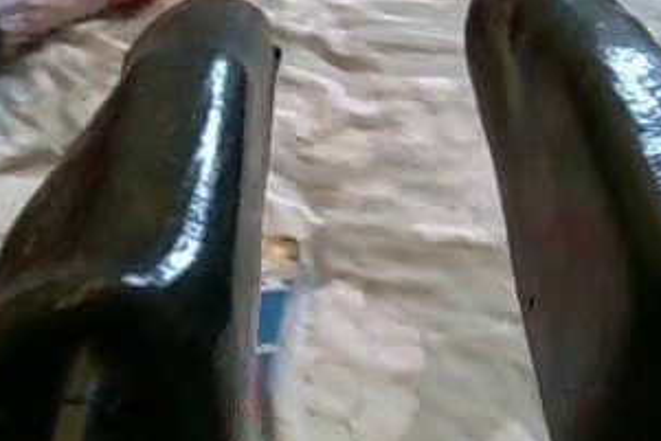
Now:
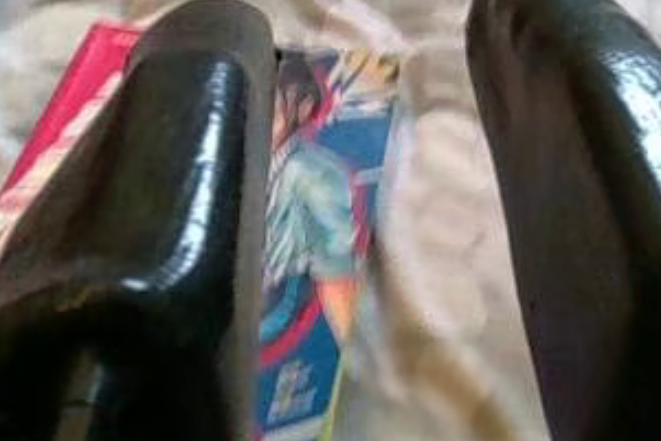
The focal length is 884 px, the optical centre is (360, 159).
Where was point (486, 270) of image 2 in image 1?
[364, 434]
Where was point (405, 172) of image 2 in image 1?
[300, 340]
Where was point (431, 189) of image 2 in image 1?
[322, 356]
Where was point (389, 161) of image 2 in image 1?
[285, 333]
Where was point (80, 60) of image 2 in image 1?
hidden
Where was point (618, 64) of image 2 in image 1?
on the gripper
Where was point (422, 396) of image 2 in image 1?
out of view
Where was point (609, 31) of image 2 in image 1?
on the gripper
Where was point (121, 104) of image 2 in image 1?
on the gripper
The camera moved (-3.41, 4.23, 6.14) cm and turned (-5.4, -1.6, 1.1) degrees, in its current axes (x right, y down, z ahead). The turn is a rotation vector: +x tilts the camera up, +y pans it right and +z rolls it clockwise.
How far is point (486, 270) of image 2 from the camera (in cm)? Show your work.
Match in image 1: (364, 434)
Lens distortion: small
Without the rotation = (364, 434) rotated by (5.4, 1.6, -1.1) degrees = (393, 345)
Disparity in x = 393 − 486 = -93 px
Pixels from centre = 393 − 360 = 33 px
Depth = (focal length × move right − pixels from centre × move ahead) ÷ disparity = (884 × (-3.41) − 33 × 6.14) ÷ (-93) = (-3014.44 − 202.62) ÷ (-93) = -3217.06 ÷ (-93) = 34.6 cm
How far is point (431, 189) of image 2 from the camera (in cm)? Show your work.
Match in image 1: (322, 356)
Lens distortion: small
Without the rotation = (322, 356) rotated by (5.4, 1.6, -1.1) degrees = (350, 270)
Disparity in x = 350 − 431 = -81 px
Pixels from centre = 350 − 360 = -10 px
Depth = (focal length × move right − pixels from centre × move ahead) ÷ disparity = (884 × (-3.41) − (-10) × 6.14) ÷ (-81) = (-3014.44 − (-61.4)) ÷ (-81) = -2953.04 ÷ (-81) = 36.5 cm
